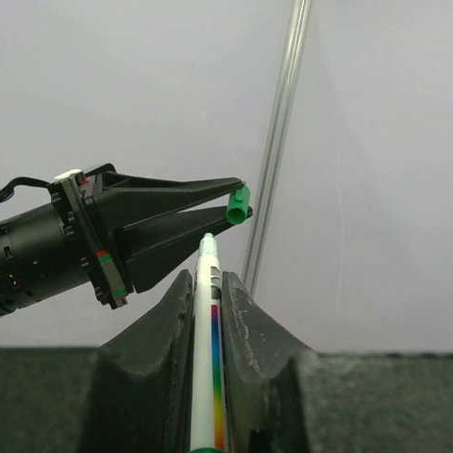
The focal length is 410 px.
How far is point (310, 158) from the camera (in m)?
0.888
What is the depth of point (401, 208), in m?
0.744
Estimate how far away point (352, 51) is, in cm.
83.0
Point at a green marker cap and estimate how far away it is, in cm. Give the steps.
Pixel: (238, 202)
Endpoints: (236, 224), (240, 188)
Apparent span = √((240 − 236)² + (224 − 188)²) = 36 px
Actual span ≈ 2.0 cm
Depth = focal length × actual span ÷ apparent span = 410 × 2.0 ÷ 36 = 22.8 cm
